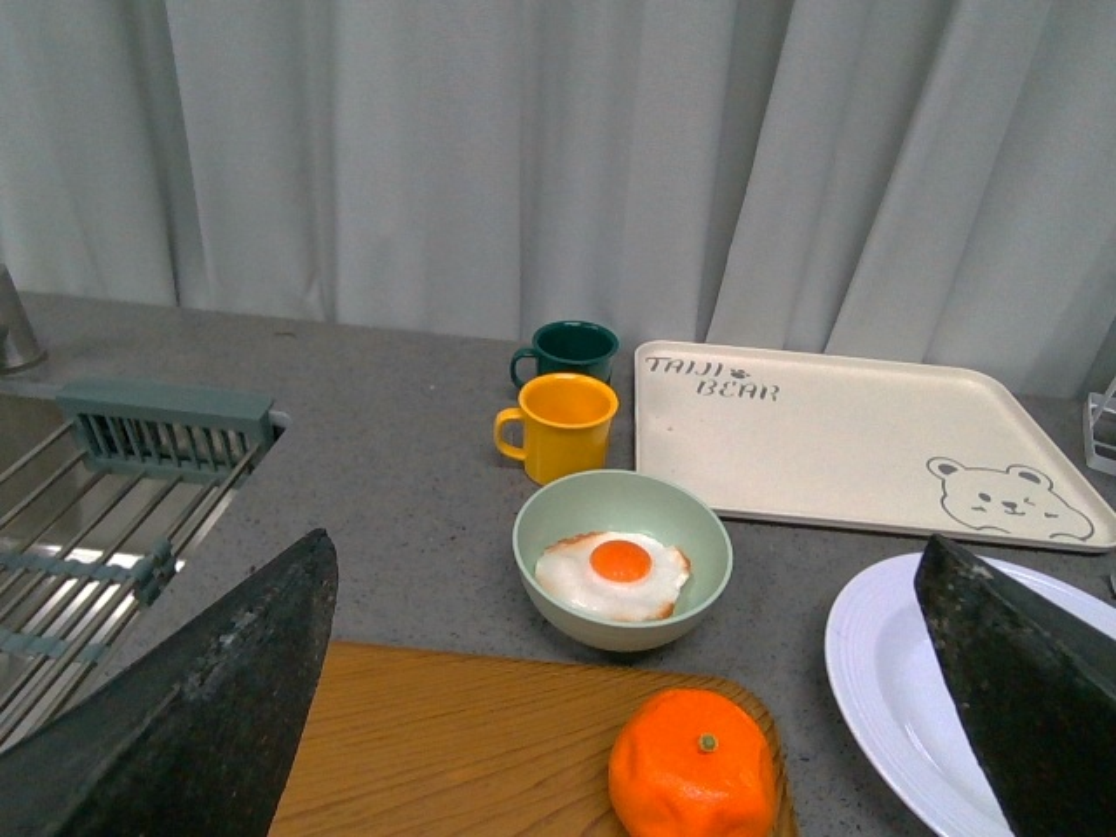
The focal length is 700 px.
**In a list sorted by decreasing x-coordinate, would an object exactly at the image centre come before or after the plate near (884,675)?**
after

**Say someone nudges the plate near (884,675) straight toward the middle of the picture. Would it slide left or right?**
left

